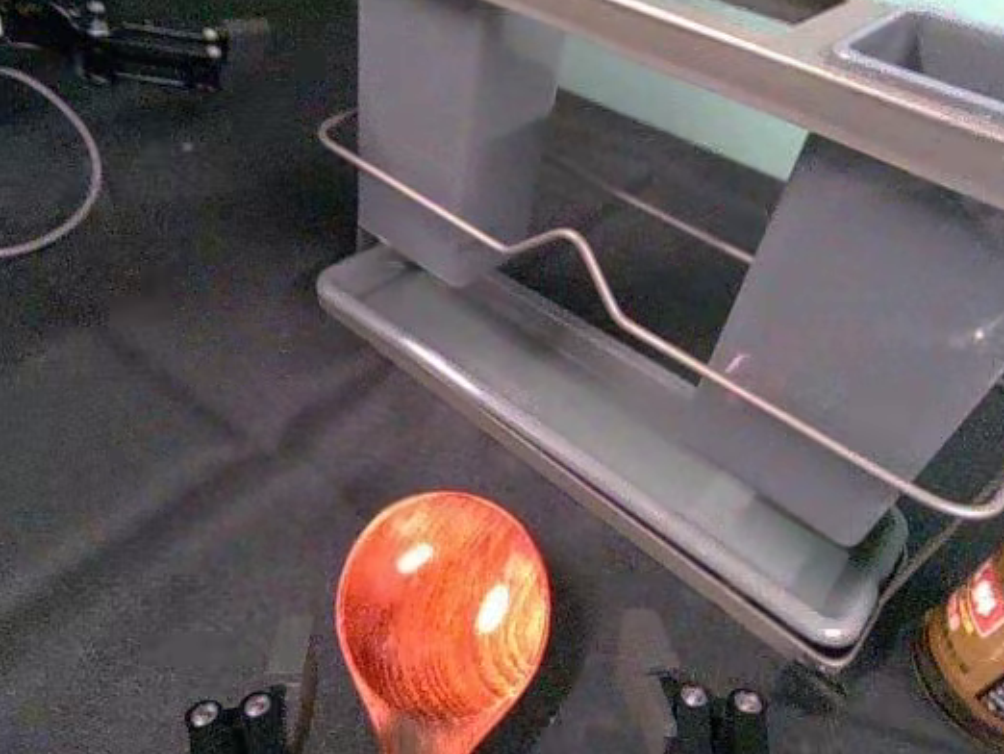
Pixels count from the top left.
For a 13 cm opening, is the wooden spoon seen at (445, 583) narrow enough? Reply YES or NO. YES
